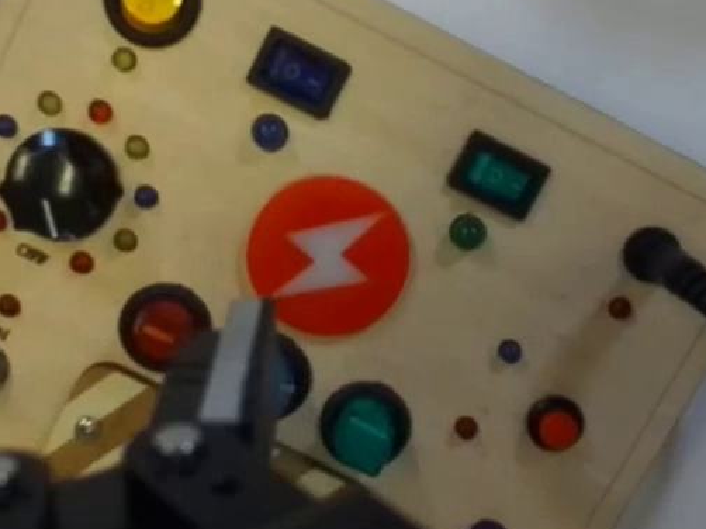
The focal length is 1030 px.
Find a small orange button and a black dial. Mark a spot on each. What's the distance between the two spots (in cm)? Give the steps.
Small orange button: pixel (557, 426), depth ≈ 25.0 cm
Black dial: pixel (61, 185), depth ≈ 24.0 cm
Difference across the image ≈ 13.1 cm
Depth difference = 25.0 − 24.0 = 1.0 cm
Straight-line distance = √(difference across the image² + depth difference²) = √(13.1² + 1.0²) = 13.1 cm
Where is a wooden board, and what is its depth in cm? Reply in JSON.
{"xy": [387, 97], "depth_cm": 24.4}
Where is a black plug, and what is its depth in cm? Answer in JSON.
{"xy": [654, 258], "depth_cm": 24.0}
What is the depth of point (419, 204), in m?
0.248
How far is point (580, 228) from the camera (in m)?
0.247
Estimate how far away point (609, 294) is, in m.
0.249
